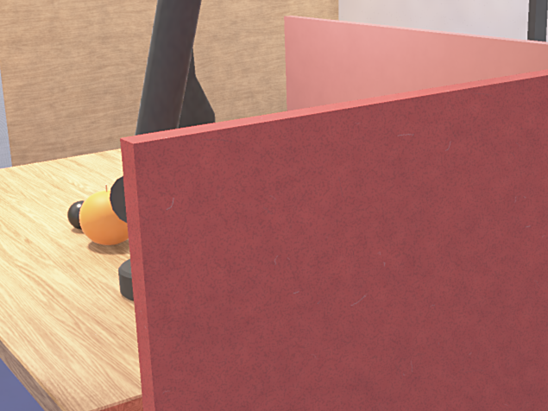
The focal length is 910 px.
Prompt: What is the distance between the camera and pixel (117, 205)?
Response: 105.0cm

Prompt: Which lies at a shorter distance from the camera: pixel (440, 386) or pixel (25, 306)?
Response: Pixel (440, 386)

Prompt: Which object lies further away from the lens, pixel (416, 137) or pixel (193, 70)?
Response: Pixel (193, 70)

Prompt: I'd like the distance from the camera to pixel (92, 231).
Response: 124.4cm

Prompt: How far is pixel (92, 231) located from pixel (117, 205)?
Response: 20.8cm

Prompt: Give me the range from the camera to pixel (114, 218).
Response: 123.8cm

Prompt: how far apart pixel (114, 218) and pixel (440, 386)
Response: 60.5cm

